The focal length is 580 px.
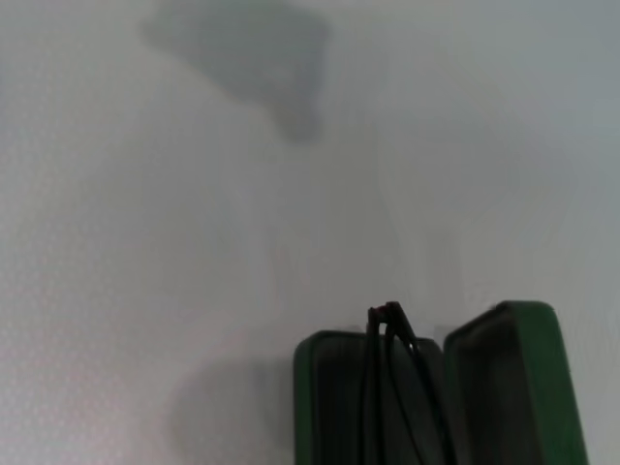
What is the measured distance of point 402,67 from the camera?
9.95 inches

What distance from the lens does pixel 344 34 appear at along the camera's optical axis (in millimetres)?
248

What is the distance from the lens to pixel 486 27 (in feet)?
0.920

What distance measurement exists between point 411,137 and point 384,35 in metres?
0.049

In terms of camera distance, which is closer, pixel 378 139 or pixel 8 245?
pixel 8 245

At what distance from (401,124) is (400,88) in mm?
17

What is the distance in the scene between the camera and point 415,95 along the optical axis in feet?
0.821

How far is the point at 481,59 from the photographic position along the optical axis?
272 millimetres

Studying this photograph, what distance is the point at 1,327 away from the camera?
17.1 centimetres

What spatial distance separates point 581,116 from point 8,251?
25.2cm

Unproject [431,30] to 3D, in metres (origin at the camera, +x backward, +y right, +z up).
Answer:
(-0.266, 0.052, 0.092)

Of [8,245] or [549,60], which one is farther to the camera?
[549,60]

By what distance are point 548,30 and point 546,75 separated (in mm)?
27

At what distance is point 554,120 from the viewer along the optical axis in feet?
0.912

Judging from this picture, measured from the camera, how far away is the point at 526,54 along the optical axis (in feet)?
0.936

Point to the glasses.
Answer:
[387, 334]

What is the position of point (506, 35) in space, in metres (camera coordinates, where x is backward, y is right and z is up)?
(-0.284, 0.091, 0.095)
